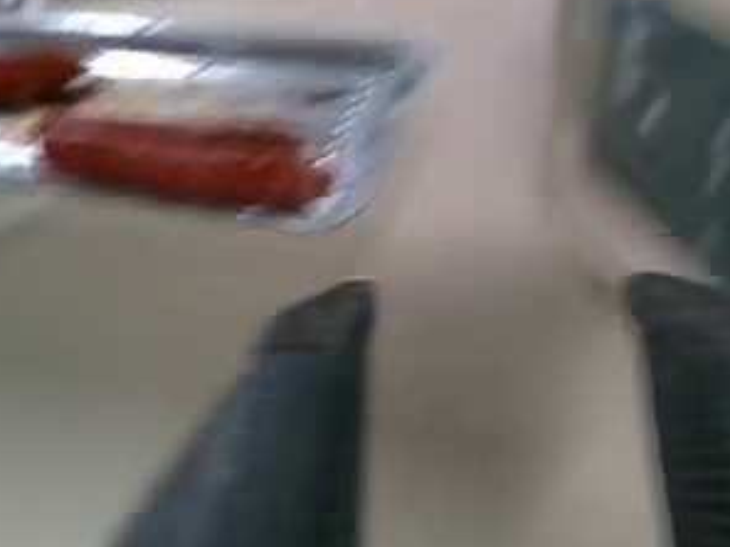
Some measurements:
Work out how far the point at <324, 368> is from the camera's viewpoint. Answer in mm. 78 mm
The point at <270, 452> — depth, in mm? 69 mm
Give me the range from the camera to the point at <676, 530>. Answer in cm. 8.0 cm
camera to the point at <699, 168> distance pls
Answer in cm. 30.9 cm
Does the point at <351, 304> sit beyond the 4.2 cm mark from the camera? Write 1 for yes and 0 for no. 1
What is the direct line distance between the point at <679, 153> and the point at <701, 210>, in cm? 2.1 cm
